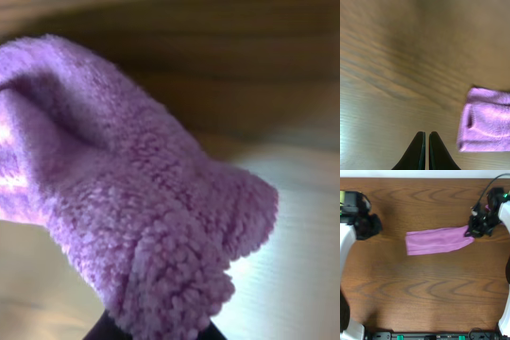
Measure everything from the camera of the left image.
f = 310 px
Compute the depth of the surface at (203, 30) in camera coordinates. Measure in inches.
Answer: The depth is 4.8 in.
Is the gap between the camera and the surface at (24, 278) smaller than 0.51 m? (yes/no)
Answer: Yes
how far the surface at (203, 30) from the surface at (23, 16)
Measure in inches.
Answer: approx 3.7 in
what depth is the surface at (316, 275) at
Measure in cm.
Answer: About 15.6 cm from the camera.
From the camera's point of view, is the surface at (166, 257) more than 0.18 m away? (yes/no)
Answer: No
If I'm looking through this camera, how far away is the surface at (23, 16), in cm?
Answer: I'd say 14.9 cm.
